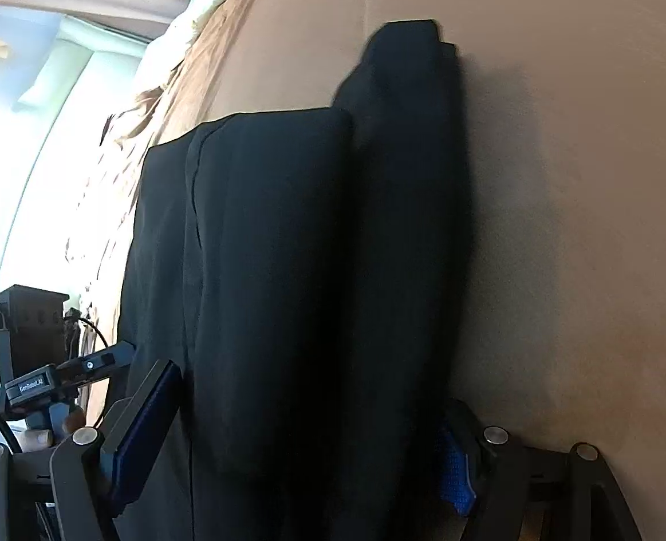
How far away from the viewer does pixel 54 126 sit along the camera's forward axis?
96.0 cm

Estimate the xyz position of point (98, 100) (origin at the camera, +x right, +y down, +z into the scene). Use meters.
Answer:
(-0.933, -0.710, 1.103)

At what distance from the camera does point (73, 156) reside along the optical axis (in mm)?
1003

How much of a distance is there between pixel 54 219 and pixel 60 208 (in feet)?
0.16

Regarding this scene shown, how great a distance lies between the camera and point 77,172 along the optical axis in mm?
1008

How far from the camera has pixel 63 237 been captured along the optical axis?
94.3cm

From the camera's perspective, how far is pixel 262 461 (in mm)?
85

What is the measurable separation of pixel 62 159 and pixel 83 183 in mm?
138

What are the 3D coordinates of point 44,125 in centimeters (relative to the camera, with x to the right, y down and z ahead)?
(-106.8, -56.7, 93.6)

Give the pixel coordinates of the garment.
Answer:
[294,287]

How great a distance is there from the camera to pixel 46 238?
0.90 m

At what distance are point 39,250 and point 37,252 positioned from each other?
1.1cm

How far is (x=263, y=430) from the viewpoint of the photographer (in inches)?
3.39

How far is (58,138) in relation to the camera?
0.97m
